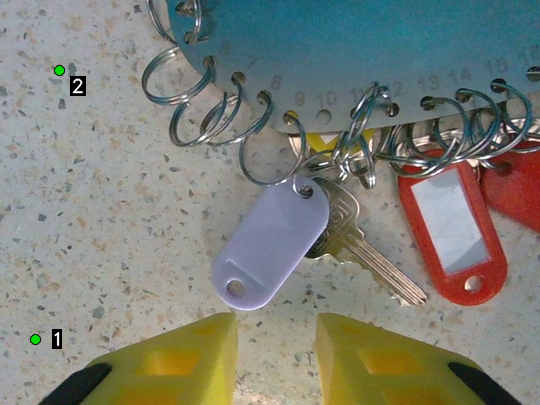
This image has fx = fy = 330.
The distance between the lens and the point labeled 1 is 121 millimeters.
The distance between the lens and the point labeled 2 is 109 millimeters.
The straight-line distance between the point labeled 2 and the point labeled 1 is 97 millimeters.
